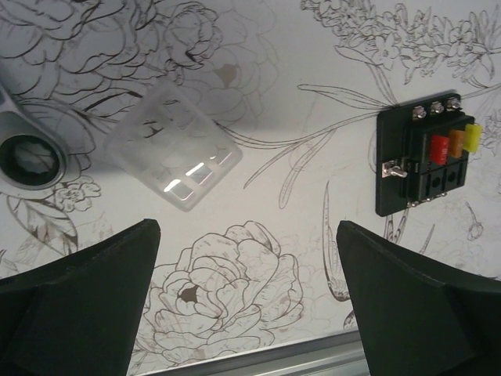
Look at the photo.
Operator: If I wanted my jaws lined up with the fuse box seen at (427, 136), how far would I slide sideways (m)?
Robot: 0.128 m right, approximately.
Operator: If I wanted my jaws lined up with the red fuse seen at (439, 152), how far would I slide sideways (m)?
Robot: 0.135 m right, approximately.
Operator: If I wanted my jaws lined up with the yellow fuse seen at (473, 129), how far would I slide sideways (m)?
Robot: 0.162 m right, approximately.
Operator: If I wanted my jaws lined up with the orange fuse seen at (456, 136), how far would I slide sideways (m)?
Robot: 0.148 m right, approximately.
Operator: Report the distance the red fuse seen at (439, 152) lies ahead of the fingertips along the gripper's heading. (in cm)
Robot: Estimated 7.0 cm.
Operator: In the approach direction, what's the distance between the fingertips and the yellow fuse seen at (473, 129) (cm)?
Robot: Close to 8.5 cm.
